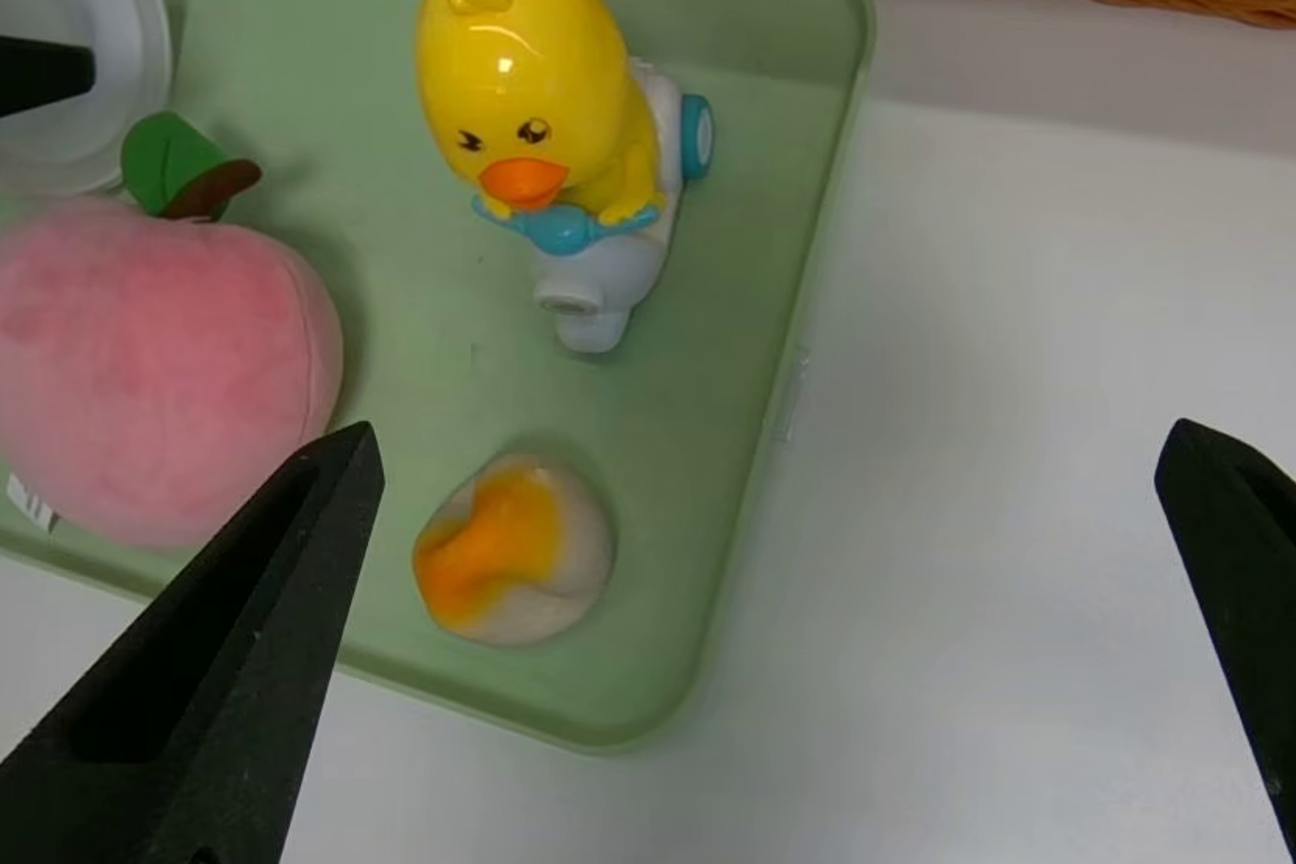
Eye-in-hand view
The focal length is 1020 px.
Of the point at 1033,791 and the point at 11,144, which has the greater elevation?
the point at 11,144

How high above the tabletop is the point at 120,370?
3.3 inches

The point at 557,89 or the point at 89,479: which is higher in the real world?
the point at 557,89

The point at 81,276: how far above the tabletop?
3.5 inches

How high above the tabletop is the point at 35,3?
2.5 inches

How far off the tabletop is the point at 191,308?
3.1 inches

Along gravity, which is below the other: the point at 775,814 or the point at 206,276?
the point at 775,814

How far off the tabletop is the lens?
12.5 inches

